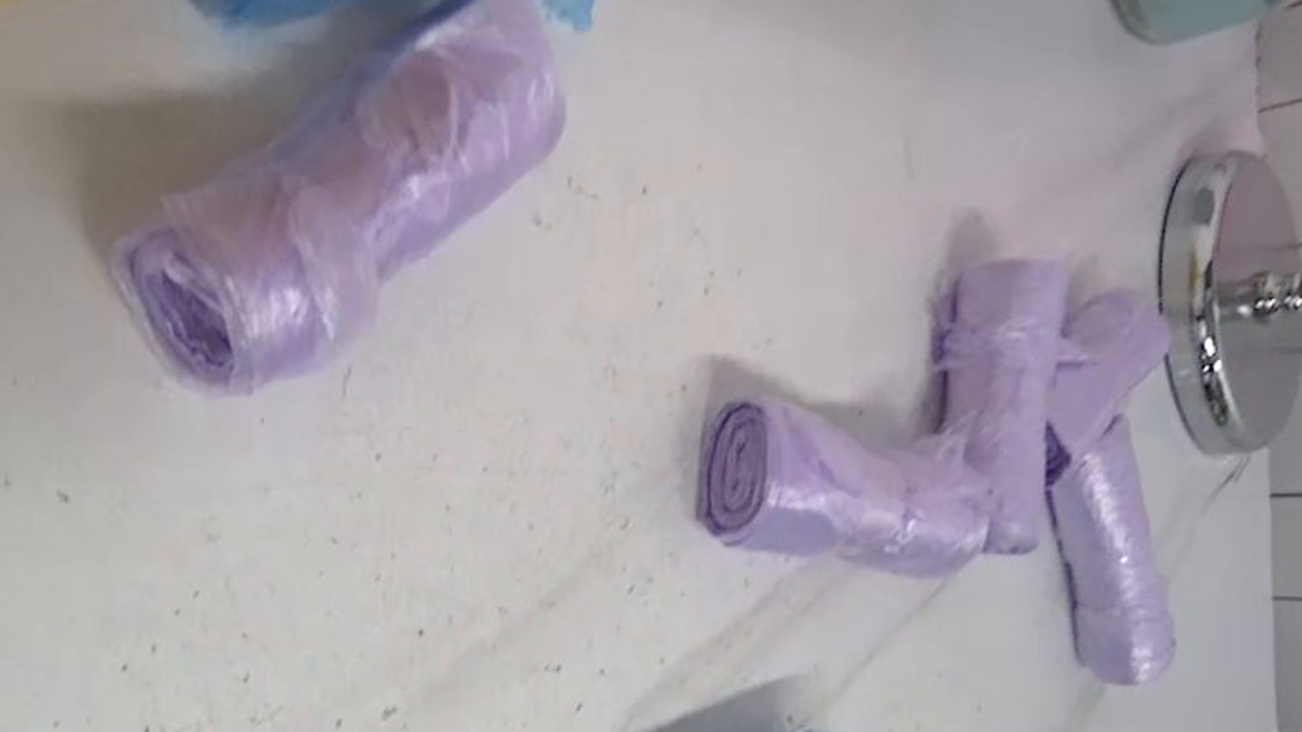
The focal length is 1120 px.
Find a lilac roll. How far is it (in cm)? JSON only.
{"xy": [261, 259], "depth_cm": 20.2}
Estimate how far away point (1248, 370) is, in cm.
55.8
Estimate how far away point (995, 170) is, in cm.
44.6
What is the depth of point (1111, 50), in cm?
51.3
